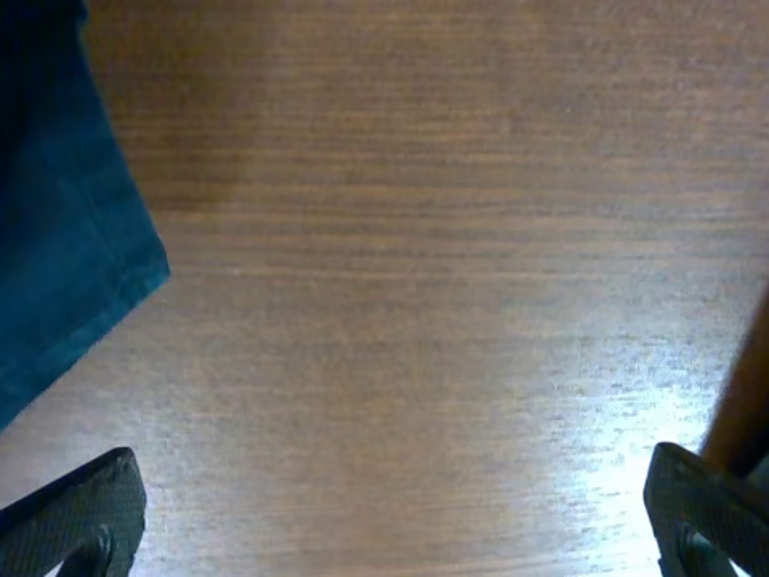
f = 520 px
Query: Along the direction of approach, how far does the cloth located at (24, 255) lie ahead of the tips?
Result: ~4.1 centimetres
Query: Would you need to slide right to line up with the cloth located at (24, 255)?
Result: no
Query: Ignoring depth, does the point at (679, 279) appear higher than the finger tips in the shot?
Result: yes
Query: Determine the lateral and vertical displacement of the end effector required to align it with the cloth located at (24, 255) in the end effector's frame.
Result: 8.7 centimetres left / 2.6 centimetres up
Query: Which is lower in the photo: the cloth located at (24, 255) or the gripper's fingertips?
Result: the gripper's fingertips
